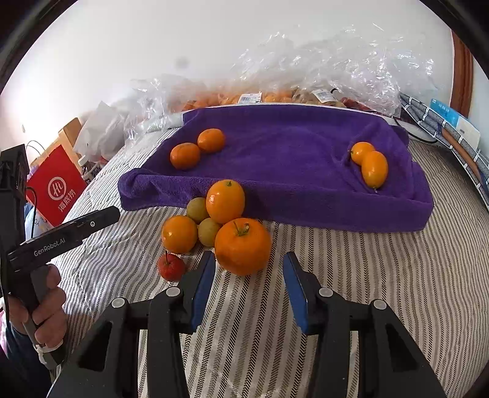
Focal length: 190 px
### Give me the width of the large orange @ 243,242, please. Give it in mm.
Approx. 39 millimetres

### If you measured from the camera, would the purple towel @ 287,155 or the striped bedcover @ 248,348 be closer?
The striped bedcover

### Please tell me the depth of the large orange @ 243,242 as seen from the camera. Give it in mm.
Approx. 122 millimetres

